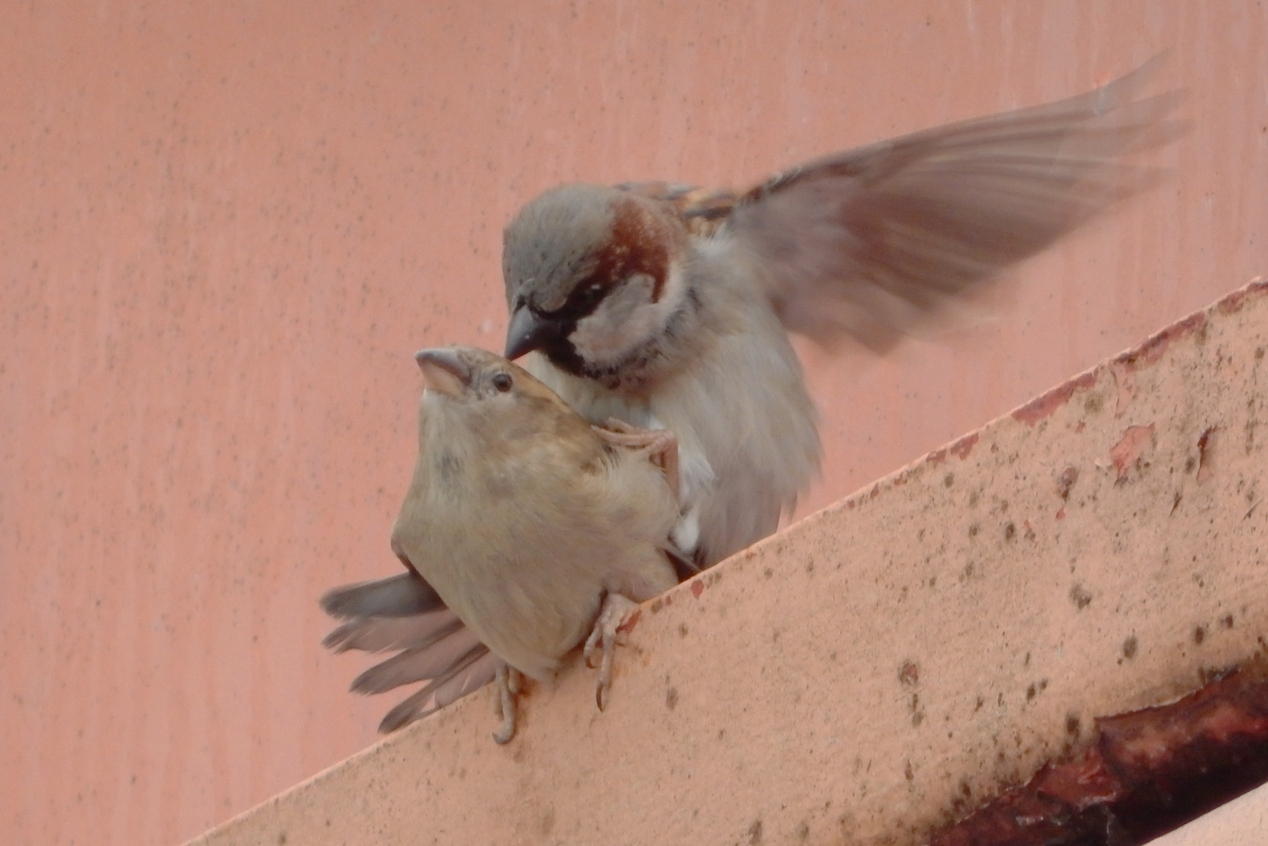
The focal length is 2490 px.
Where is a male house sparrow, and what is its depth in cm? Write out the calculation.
Position in the image: (792, 270)
Edges: (553, 387), (1177, 98)
Span in the image = sqrt((1177 - 553)**2 + (387 - 98)**2) = 688 px
Real span ~ 11.5 cm
Distance from the camera = focal length * real span / span in the image = 2490 * 11.5 / 688 = 41.6 cm
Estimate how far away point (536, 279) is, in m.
0.415
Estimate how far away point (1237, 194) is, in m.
0.460
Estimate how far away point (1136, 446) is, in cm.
28.4
